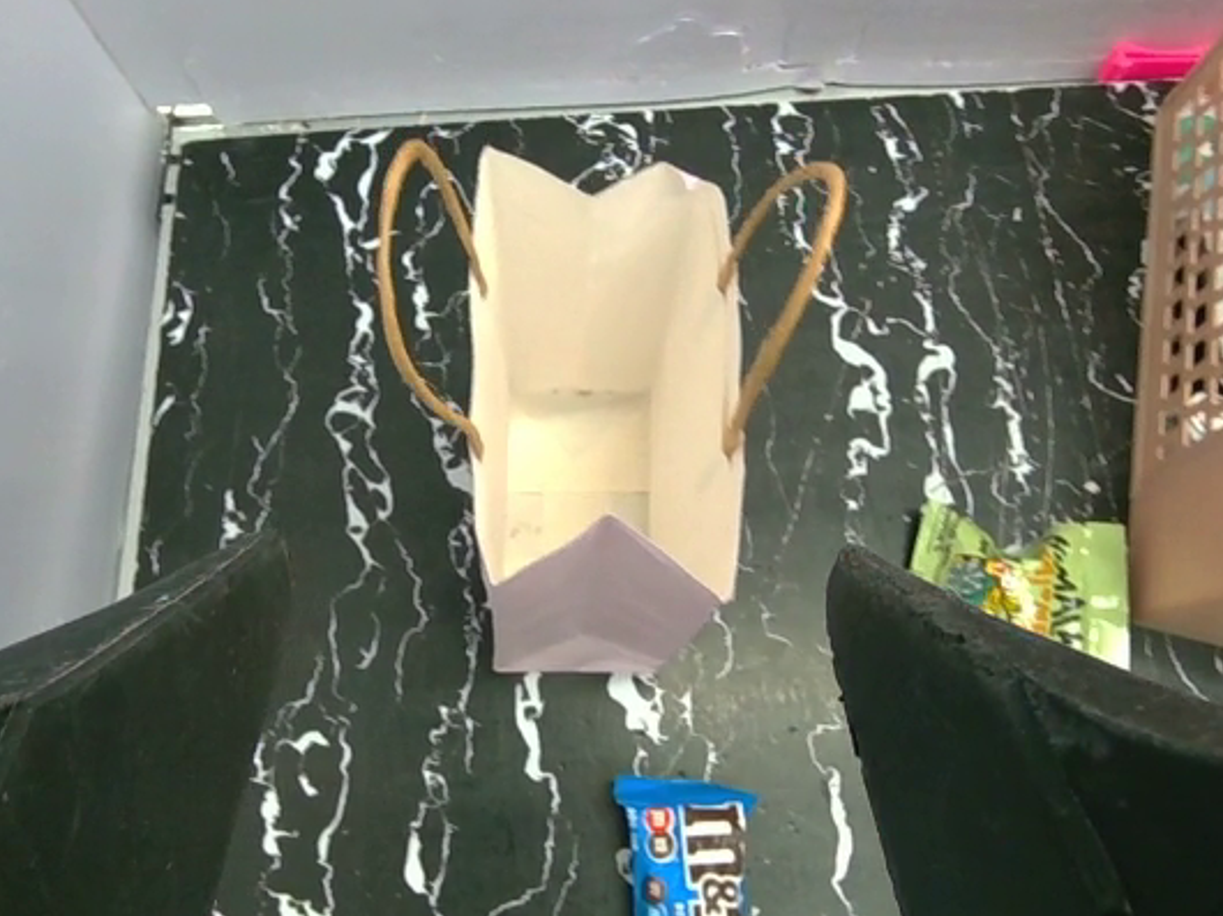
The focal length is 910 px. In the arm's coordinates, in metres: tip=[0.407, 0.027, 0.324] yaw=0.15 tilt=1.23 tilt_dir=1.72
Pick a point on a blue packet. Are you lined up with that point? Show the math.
Blue packet: pixel (686, 824)
Spot straight below the gripper: (570, 706)
Gap right in the picture: about 0.051 m
Gap up in the picture: about -0.052 m
Picture right, in the arm's axes = (cos(yaw), sin(yaw)) = (cos(0.15), sin(0.15)) = (0.989, 0.149)
Picture up, in the arm's axes = (-sin(yaw), cos(yaw)) = (-0.149, 0.989)
Move = gap right * picture right + gap up * picture up = 0.051 * (0.989, 0.149) + (-0.052) * (-0.149, 0.989) = (0.058, -0.044) m
Goal = tip + move = (0.407, 0.027) + (0.058, -0.044) = (0.465, -0.017) m
Length of the move = sqrt(0.058^2 + (-0.044)^2) = 0.073 m
Lined up (within 0.02 m)? 0.073 >= 0.02, so no
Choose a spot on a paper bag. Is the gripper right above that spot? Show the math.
Paper bag: pixel (610, 398)
Spot straight below the gripper: (570, 706)
Gap right in the picture: about 0.021 m
Gap up in the picture: about 0.159 m
Picture right, in the arm's axes = (cos(yaw), sin(yaw)) = (cos(0.15), sin(0.15)) = (0.989, 0.149)
Picture up, in the arm's axes = (-sin(yaw), cos(yaw)) = (-0.149, 0.989)
Move = gap right * picture right + gap up * picture up = 0.021 * (0.989, 0.149) + 0.159 * (-0.149, 0.989) = (-0.003, 0.160) m
Goal = tip + move = (0.407, 0.027) + (-0.003, 0.160) = (0.404, 0.187) m
Length of the move = sqrt((-0.003)^2 + 0.160^2) = 0.160 m
Lined up (within 0.02 m)? 0.160 >= 0.02, so no
